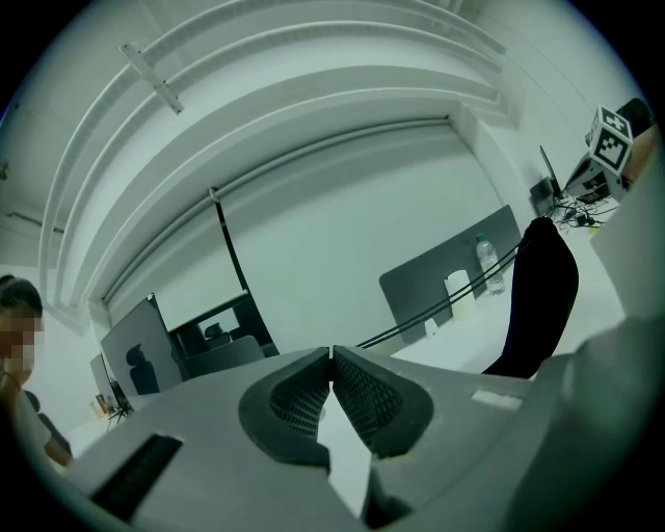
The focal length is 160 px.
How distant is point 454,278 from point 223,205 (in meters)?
1.084

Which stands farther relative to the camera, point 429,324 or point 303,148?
point 303,148

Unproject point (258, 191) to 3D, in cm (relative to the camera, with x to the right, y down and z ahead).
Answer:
(-38.6, -39.6, 73.3)

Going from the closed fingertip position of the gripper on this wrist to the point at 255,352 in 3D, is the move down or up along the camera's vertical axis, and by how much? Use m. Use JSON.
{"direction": "down", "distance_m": 0.205}

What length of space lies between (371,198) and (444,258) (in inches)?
17.93

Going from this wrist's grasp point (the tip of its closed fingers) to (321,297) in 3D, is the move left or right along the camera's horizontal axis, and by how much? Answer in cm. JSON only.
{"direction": "left", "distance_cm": 5.6}

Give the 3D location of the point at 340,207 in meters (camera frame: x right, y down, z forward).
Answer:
(0.039, -0.290, 0.729)

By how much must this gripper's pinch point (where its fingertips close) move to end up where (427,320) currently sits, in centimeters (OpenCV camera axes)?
(29.0, 11.3, 32.6)

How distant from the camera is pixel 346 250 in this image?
0.715m

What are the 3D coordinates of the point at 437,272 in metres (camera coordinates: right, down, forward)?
(0.333, 0.017, 0.442)

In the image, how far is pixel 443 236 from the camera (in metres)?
0.726

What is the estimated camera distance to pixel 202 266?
2.332 ft

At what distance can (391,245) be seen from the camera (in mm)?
719

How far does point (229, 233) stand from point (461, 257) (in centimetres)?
101.8

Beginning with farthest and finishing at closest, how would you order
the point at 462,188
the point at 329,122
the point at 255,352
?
1. the point at 462,188
2. the point at 329,122
3. the point at 255,352

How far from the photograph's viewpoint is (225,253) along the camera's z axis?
28.25 inches

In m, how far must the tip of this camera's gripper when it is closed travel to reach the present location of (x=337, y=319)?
0.612

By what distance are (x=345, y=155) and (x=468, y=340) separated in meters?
0.960

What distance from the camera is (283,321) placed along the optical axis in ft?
2.270

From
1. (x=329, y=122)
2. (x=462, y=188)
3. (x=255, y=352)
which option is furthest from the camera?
(x=462, y=188)

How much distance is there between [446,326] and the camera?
42.9cm

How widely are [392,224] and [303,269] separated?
0.474 meters

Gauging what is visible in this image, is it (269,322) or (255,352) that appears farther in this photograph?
(269,322)

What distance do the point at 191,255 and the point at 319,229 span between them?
740 mm

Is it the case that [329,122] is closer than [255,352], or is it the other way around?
[255,352]

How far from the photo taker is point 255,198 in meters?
0.730

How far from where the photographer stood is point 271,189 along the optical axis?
0.734 m
